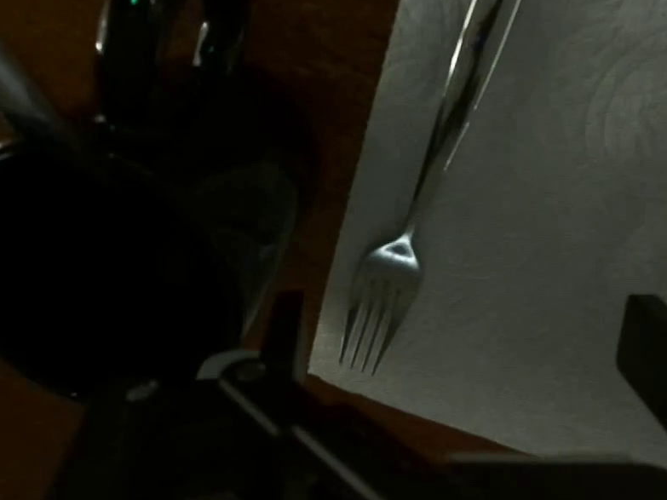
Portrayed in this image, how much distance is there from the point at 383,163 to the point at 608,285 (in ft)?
0.317

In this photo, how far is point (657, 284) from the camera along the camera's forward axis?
230 millimetres

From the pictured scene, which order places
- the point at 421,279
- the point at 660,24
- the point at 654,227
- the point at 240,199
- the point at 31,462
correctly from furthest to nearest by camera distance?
the point at 31,462
the point at 421,279
the point at 654,227
the point at 660,24
the point at 240,199

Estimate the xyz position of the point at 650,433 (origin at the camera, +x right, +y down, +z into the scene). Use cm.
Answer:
(13.3, 7.8, 26.1)

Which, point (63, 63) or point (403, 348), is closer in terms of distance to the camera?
point (63, 63)

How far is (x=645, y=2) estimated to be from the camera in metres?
0.188

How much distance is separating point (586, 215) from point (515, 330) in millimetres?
56

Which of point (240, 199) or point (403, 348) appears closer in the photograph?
point (240, 199)

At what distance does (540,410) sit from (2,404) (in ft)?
0.922

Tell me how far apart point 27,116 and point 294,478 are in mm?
76

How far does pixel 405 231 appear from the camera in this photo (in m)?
0.241

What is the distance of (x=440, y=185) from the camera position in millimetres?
230

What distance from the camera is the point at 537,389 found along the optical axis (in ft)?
0.866

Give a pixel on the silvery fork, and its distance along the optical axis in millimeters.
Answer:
(391, 269), 250 millimeters

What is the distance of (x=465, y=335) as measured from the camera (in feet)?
0.851

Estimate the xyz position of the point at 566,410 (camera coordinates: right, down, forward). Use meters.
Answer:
(0.100, 0.069, 0.265)

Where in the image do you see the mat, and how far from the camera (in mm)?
[561,309], 244 mm

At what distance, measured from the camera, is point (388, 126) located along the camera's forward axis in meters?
0.224

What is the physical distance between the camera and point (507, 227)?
233mm
